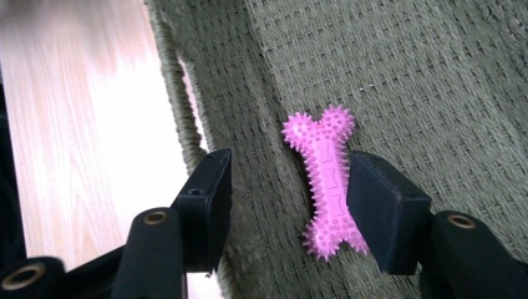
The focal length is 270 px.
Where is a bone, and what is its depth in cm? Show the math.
Location: (326, 181)
Opposite edges: (317, 120), (334, 254)
Size in the image = √((334 - 317)² + (254 - 120)²) = 135 px
Physical size ≈ 10.1 cm
Distance = focal length × physical size / size in the image = 270 × 10.1 / 135 = 20.2 cm
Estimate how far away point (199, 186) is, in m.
0.077
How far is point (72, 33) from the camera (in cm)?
32.1
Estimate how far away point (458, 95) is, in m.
0.227
